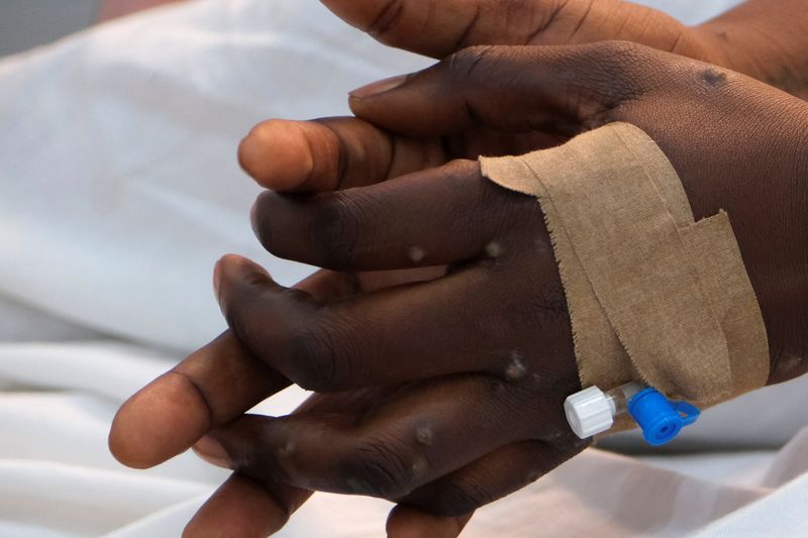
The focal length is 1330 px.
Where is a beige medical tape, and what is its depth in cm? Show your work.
Location: (643, 269)
Endpoints: (557, 147), (732, 396)
Size in pixels = sqrt((732 - 557)^2 + (396 - 147)^2) = 304 px
Real size ≈ 7.4 cm
Depth = focal length * real size / size in pixels = 1330 * 7.4 / 304 = 32.4 cm
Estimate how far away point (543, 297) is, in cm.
32.4
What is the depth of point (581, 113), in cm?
35.0
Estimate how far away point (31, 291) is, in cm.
48.1
